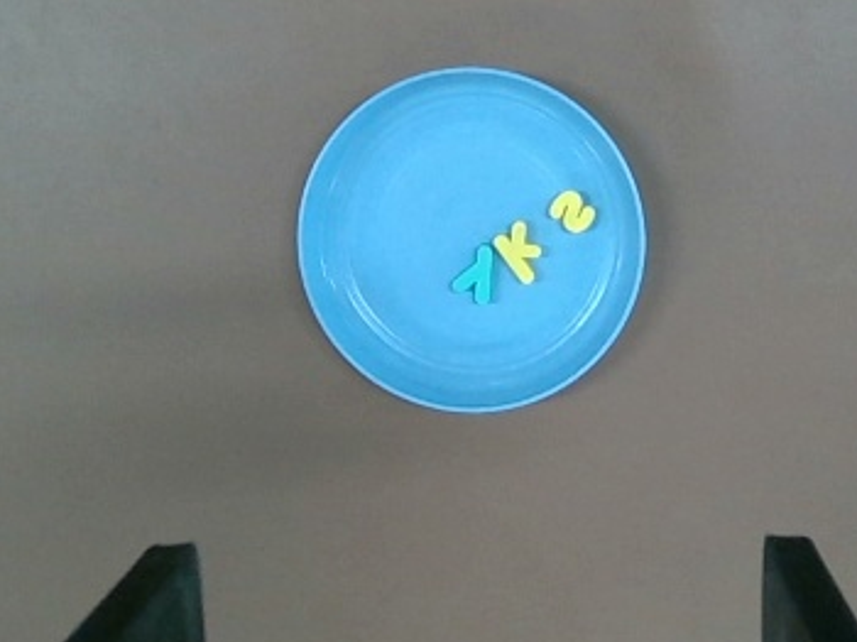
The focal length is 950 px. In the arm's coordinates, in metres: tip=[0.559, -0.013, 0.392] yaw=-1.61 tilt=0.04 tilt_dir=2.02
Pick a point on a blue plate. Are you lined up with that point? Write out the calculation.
Blue plate: at (459, 158)
Spot straight below the gripper: (555, 233)
Error right in the image ≈ -0.055 m
Error up in the image ≈ 0.045 m
Image right, in the arm's axes = (cos(yaw), sin(yaw)) = (cos(-1.61), sin(-1.61)) = (-0.039, -0.999)
Image up, in the arm's axes = (-sin(yaw), cos(yaw)) = (0.999, -0.039)
Move = error right · image right + error up · image up = -0.055 · (-0.039, -0.999) + 0.045 · (0.999, -0.039) = (0.047, 0.053) m
New position = tip + move = (0.559, -0.013) + (0.047, 0.053) = (0.606, 0.040) m
Length of the move = √(0.047² + 0.053²) = 0.071 m
Lined up (within 0.02 m)? 0.071 ≥ 0.02, so no
